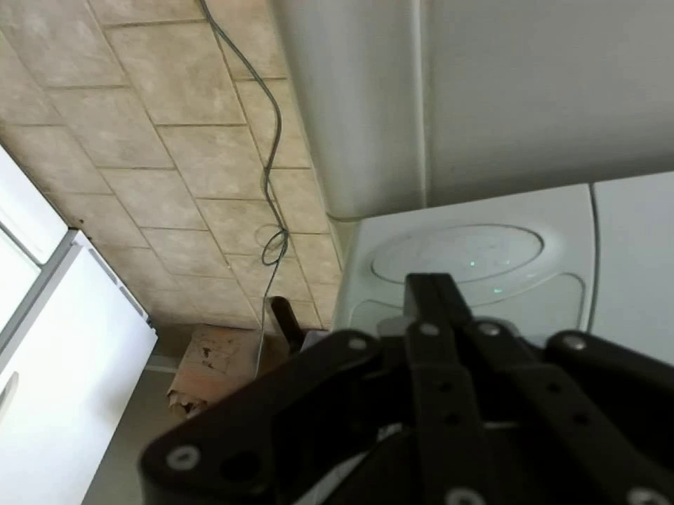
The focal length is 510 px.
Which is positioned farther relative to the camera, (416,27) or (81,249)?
(81,249)

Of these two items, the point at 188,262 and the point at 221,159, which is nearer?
the point at 221,159

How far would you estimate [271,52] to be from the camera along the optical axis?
4.245 feet

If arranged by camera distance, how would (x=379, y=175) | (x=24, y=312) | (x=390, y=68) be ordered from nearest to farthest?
(x=390, y=68) < (x=379, y=175) < (x=24, y=312)

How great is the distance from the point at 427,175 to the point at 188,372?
2430 millimetres

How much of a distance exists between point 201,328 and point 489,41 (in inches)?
103.30

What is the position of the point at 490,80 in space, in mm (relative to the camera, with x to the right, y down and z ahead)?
(55, -62, 186)

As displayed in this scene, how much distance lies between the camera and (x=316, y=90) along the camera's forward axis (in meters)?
0.199

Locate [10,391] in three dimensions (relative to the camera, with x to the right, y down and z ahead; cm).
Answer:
(-114.4, 48.8, 179.7)

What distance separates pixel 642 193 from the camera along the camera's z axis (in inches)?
7.19

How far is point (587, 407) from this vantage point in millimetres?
92

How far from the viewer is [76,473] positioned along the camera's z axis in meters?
2.167

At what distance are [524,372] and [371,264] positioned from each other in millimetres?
110

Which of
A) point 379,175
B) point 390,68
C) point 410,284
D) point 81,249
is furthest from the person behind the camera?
point 81,249

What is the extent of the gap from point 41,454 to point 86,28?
1568mm

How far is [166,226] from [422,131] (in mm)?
1925

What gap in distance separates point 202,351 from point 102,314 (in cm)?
50.8

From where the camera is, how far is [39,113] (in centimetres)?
164.0

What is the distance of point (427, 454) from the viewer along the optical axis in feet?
0.252

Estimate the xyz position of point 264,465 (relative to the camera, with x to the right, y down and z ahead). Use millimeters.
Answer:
(-12, 36, 86)

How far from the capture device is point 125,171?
178.6cm

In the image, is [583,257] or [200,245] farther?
[200,245]

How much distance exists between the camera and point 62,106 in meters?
1.597
